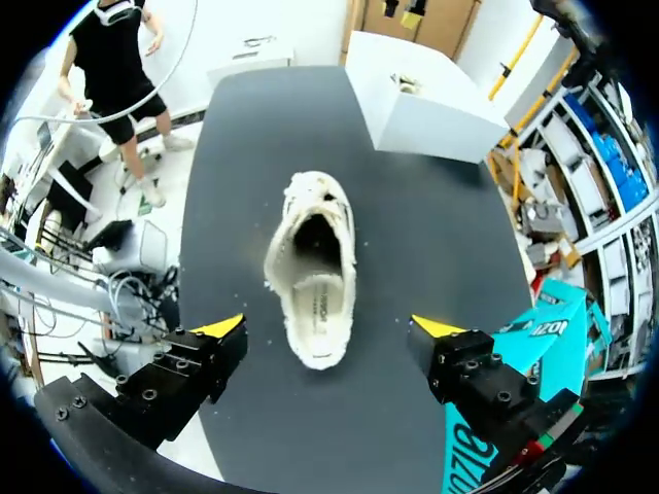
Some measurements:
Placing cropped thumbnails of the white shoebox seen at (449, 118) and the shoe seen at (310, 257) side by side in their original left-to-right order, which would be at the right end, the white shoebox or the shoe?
the white shoebox
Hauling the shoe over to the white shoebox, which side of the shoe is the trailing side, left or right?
left
